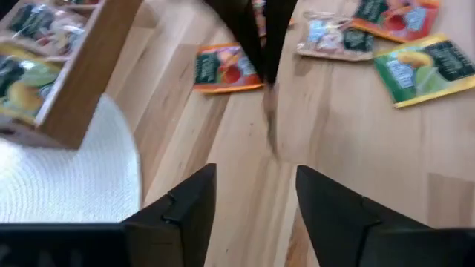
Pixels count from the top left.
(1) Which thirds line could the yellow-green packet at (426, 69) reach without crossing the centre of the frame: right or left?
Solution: Right.
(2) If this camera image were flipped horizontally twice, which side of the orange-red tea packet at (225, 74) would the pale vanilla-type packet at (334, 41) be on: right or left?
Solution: Right.
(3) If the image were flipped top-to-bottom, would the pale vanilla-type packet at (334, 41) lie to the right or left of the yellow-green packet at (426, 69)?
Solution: Left.
